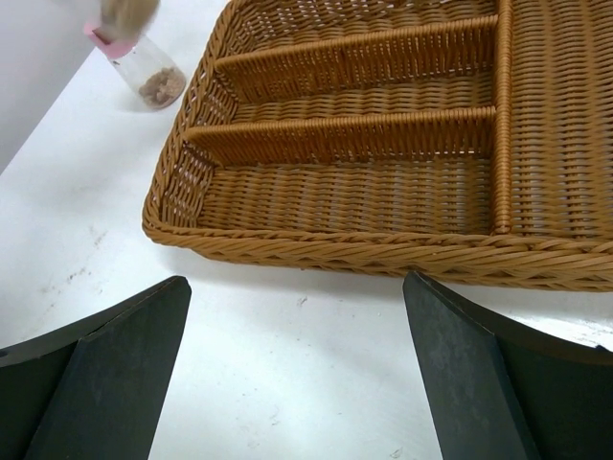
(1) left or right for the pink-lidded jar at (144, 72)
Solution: Left.
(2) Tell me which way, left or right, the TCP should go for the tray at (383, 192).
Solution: Right.
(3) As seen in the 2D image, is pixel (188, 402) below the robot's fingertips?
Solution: Yes.
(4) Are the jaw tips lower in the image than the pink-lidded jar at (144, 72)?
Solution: Yes.
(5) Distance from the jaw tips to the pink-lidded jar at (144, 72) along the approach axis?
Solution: ~34.1 cm.
